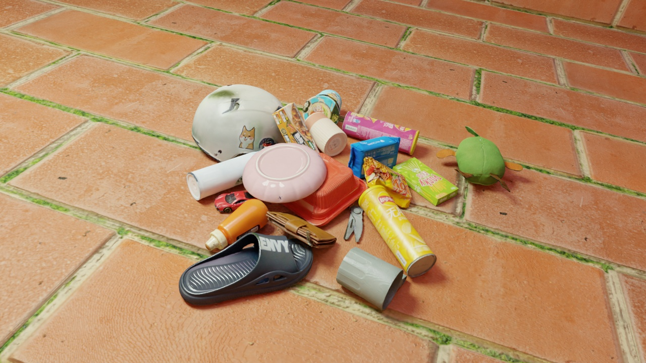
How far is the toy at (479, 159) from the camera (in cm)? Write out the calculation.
Opposite edges: (436, 153), (522, 169)
Real size across the line of sight ≈ 23.3 cm
Size in the image = √((522 - 436)² + (169 - 153)²) = 87 px
Focal length ≈ 460 px
Depth = focal length · real size / size in the image = 460 · 23.3 / 87 = 123.2 cm
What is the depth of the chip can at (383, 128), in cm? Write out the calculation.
Opposite edges: (343, 121), (416, 144)
Real size across the line of sight ≈ 21.8 cm
Size in the image = √((416 - 343)² + (144 - 121)²) = 77 px
Depth = focal length · real size / size in the image = 460 · 21.8 / 77 = 130.2 cm
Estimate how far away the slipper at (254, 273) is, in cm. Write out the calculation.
Opposite edges: (179, 280), (312, 252)
Real size across the line of sight ≈ 25.7 cm
Size in the image = √((312 - 179)² + (280 - 252)²) = 136 px
Depth = focal length · real size / size in the image = 460 · 25.7 / 136 = 86.9 cm
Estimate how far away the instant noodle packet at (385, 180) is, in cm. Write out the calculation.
Opposite edges: (362, 165), (411, 197)
Real size across the line of sight ≈ 14.1 cm
Size in the image = √((411 - 362)² + (197 - 165)²) = 59 px
Depth = focal length · real size / size in the image = 460 · 14.1 / 59 = 109.9 cm
